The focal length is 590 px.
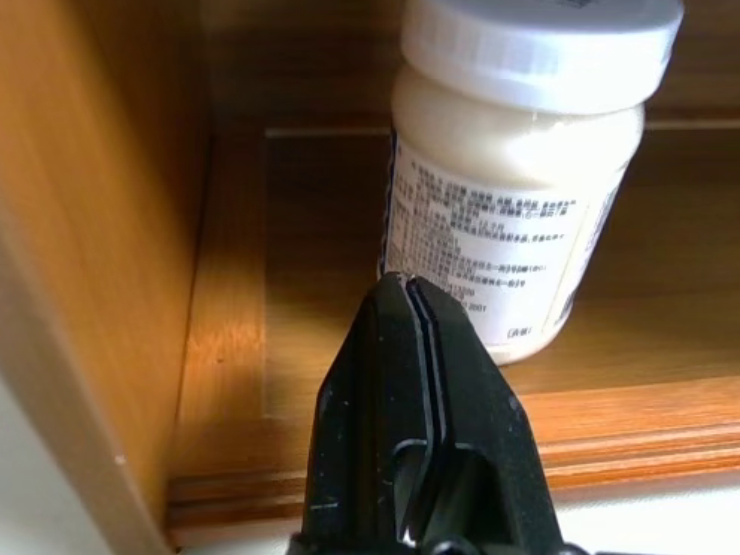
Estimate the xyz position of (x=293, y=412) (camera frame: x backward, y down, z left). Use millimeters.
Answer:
(-149, 34, 19)

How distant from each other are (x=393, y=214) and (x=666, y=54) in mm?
68

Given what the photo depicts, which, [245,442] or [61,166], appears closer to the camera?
[61,166]

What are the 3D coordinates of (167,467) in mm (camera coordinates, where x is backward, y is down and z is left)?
(-121, 39, 41)

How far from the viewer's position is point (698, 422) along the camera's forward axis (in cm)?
15.4

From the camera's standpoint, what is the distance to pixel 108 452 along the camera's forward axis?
0.294 feet

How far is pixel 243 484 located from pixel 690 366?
126 millimetres

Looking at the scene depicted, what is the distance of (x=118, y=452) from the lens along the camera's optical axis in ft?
0.30

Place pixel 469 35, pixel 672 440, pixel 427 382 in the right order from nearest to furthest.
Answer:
pixel 427 382 < pixel 469 35 < pixel 672 440

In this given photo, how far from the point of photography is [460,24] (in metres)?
0.10

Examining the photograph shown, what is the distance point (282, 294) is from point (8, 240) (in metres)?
0.12

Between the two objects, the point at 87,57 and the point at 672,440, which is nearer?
the point at 87,57

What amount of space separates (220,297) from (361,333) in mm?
101

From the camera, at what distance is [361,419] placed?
2.91 inches

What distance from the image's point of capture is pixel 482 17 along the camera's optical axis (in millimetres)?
104

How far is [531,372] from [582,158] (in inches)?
2.63

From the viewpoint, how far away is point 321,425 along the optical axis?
0.07 meters

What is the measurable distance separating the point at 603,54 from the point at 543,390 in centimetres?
8.9

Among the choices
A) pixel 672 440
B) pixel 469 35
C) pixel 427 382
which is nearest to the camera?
pixel 427 382

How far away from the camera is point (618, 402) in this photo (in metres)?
0.16

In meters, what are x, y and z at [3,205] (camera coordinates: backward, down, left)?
(-0.061, -0.008, 0.039)

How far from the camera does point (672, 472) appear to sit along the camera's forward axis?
0.483ft

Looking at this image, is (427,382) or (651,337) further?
(651,337)
